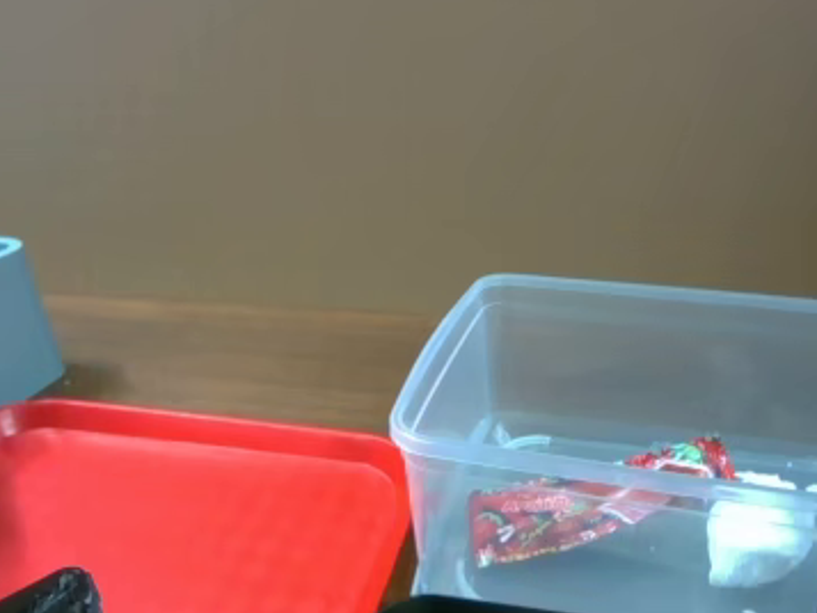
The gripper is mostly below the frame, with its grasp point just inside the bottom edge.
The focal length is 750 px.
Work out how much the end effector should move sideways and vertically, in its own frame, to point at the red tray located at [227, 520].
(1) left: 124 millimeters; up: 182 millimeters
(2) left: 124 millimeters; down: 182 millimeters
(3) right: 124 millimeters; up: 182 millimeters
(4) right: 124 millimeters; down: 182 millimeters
2
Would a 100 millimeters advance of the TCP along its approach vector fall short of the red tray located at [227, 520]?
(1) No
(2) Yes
2
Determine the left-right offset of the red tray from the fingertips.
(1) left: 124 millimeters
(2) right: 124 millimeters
1
